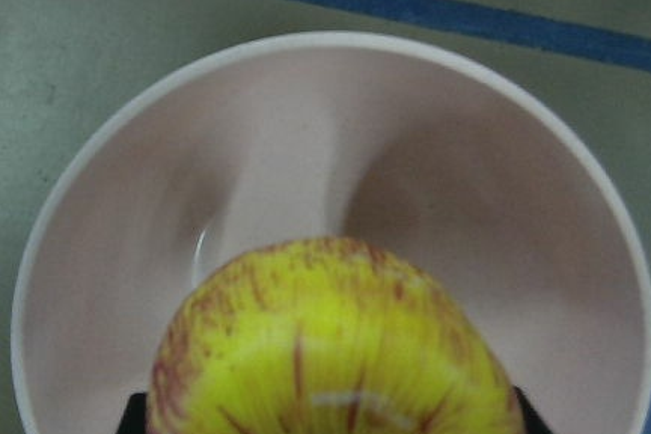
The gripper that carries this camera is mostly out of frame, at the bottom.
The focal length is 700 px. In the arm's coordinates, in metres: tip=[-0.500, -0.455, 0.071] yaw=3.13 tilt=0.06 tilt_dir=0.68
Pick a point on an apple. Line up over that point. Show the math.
Apple: at (329, 394)
Where the gripper would land: (321, 419)
Offset right in the image ≈ 0.001 m
Offset up in the image ≈ 0.026 m
Image right, in the arm's axes = (cos(yaw), sin(yaw)) = (cos(3.13), sin(3.13)) = (-1.000, 0.012)
Image up, in the arm's axes = (-sin(yaw), cos(yaw)) = (-0.012, -1.000)
Move = offset right × image right + offset up × image up = 0.001 × (-1.000, 0.012) + 0.026 × (-0.012, -1.000) = (-0.001, -0.026) m
Target = tip + move = (-0.500, -0.455) + (-0.001, -0.026) = (-0.501, -0.481) m
Distance to move = √((-0.001)² + (-0.026)²) = 0.026 m
Lined up already (within 0.02 m)? 0.026 ≥ 0.02, so no
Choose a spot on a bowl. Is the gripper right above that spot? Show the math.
Bowl: at (386, 140)
Where the gripper would land: (321, 419)
Offset right in the image ≈ 0.021 m
Offset up in the image ≈ 0.058 m
Image right, in the arm's axes = (cos(yaw), sin(yaw)) = (cos(3.13), sin(3.13)) = (-1.000, 0.012)
Image up, in the arm's axes = (-sin(yaw), cos(yaw)) = (-0.012, -1.000)
Move = offset right × image right + offset up × image up = 0.021 × (-1.000, 0.012) + 0.058 × (-0.012, -1.000) = (-0.022, -0.058) m
Target = tip + move = (-0.500, -0.455) + (-0.022, -0.058) = (-0.522, -0.513) m
Distance to move = √((-0.022)² + (-0.058)²) = 0.062 m
Lined up (within 0.02 m)? 0.062 ≥ 0.02, so no
